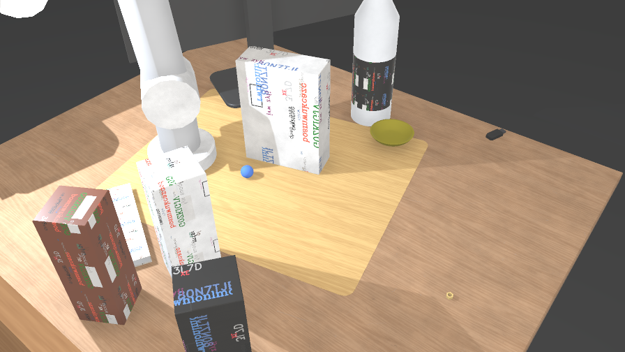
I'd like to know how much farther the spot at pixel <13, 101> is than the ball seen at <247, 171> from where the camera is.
The spot at pixel <13, 101> is farther by 143.7 centimeters.
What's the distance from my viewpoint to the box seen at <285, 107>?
That's 99.8 centimeters.
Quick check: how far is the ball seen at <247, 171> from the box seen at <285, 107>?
About 14.7 centimeters, straight-line.
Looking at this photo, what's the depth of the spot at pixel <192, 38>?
About 119.4 centimeters.
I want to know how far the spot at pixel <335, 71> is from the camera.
The spot at pixel <335, 71> sits about 137.9 centimeters away.
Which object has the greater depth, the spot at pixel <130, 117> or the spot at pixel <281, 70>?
The spot at pixel <130, 117> is farther.
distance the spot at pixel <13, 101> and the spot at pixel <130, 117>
My estimate is 158.4 centimeters.
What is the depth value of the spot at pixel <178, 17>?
Somewhere near 115.4 centimeters.
